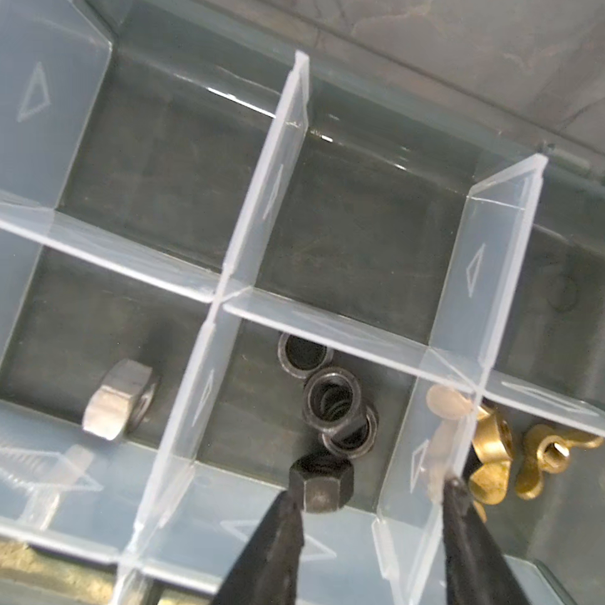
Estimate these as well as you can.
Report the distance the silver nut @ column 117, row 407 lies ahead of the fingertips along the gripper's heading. 3.9 cm
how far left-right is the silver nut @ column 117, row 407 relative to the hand 8.1 cm to the left
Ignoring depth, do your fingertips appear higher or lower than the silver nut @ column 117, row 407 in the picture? lower
